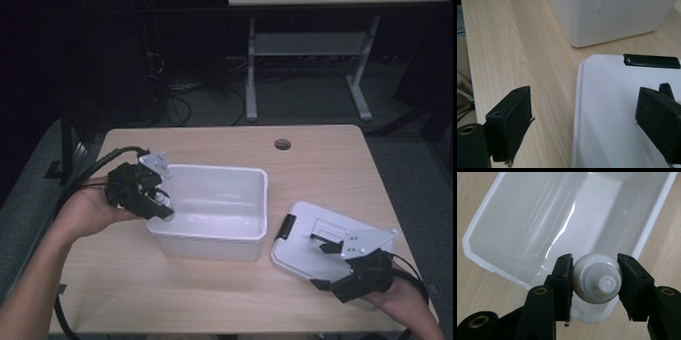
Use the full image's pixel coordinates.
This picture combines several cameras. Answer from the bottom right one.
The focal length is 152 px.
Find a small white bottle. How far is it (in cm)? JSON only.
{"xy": [597, 282], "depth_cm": 8.0}
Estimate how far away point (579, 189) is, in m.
0.30
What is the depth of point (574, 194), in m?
0.29
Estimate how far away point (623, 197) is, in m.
0.29
